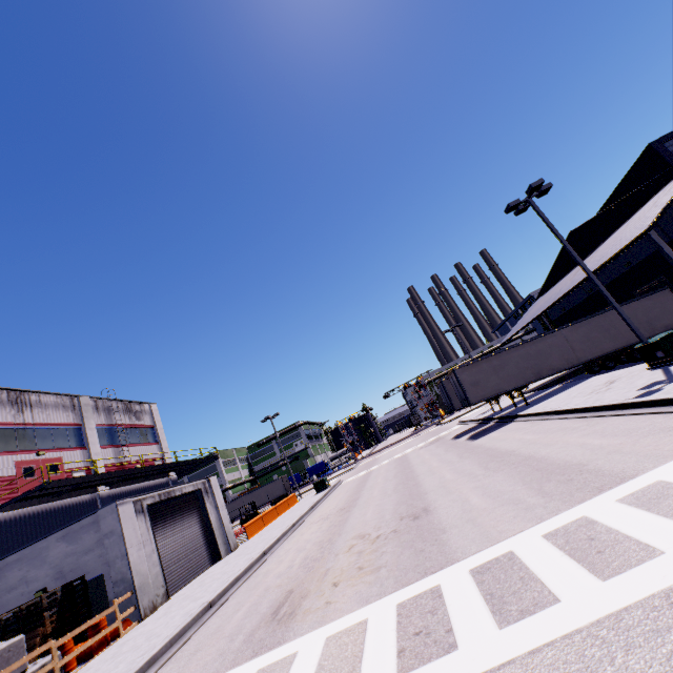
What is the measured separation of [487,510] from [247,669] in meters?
6.05

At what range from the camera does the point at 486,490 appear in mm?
9859

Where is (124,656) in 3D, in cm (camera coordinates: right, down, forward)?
(-629, 950, 998)

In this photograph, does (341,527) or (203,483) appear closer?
(341,527)

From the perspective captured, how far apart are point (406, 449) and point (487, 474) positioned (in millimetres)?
29099

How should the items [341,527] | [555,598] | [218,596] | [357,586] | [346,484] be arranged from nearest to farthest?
[555,598] < [357,586] < [218,596] < [341,527] < [346,484]

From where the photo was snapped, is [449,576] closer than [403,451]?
Yes

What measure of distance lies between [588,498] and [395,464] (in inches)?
942

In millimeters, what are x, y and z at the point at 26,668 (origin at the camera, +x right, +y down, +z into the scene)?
(-9218, 9875, 10016)

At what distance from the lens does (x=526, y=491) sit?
8.27m

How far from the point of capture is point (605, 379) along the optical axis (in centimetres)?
1756

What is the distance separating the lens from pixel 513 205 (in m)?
17.3

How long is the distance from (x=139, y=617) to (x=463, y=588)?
594 inches

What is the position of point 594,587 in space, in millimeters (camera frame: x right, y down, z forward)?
(3156, 3066, 4113)

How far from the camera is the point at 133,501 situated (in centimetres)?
1638

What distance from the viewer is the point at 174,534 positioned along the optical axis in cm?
1823

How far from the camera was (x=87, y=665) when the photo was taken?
437 inches

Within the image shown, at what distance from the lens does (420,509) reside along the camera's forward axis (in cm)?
1130

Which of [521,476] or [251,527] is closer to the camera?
[521,476]

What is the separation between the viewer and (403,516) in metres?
11.4

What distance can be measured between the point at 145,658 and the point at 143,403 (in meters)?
28.1

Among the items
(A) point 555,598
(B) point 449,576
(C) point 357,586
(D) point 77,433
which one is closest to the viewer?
(A) point 555,598

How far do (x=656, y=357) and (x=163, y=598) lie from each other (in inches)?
937
